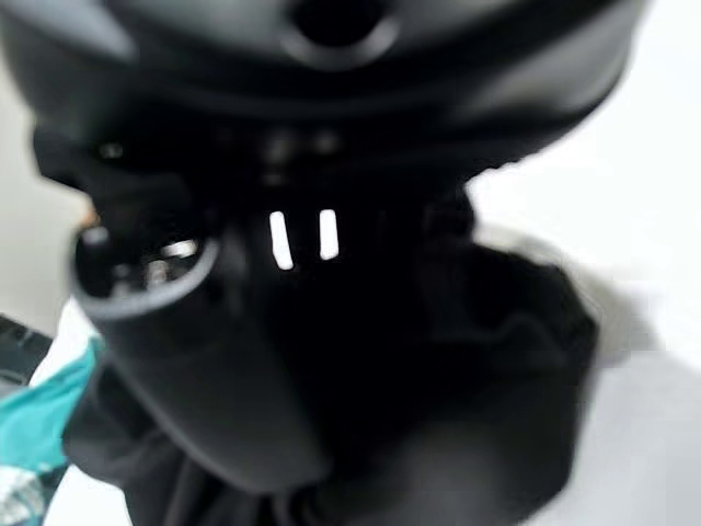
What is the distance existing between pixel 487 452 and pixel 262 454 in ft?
0.194

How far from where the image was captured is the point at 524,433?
91 mm

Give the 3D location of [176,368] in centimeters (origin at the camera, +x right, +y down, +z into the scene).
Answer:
(-3.2, 1.8, 6.1)

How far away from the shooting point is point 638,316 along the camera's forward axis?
0.105m

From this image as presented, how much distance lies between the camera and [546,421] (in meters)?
0.093

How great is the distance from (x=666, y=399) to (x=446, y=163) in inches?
3.81

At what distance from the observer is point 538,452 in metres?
0.091

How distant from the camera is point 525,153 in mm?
68

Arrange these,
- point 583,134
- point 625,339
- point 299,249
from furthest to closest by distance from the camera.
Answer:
point 583,134 > point 625,339 > point 299,249

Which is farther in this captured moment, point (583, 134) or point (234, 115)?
point (583, 134)

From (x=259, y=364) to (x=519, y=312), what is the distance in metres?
0.073

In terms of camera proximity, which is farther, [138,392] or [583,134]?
[583,134]

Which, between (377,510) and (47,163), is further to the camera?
(377,510)

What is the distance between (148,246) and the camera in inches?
2.42

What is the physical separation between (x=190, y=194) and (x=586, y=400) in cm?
11.9

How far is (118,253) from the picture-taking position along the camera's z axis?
0.199 feet

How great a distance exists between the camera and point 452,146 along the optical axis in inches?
2.49

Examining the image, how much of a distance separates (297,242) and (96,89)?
0.045m

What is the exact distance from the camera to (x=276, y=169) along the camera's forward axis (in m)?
0.067

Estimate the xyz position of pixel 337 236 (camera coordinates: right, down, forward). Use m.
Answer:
(-0.003, -0.010, 0.086)

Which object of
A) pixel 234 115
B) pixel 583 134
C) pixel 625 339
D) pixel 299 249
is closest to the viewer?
pixel 234 115

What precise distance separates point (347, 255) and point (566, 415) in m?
0.076

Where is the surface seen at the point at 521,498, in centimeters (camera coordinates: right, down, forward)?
(4.7, 6.0, 8.9)
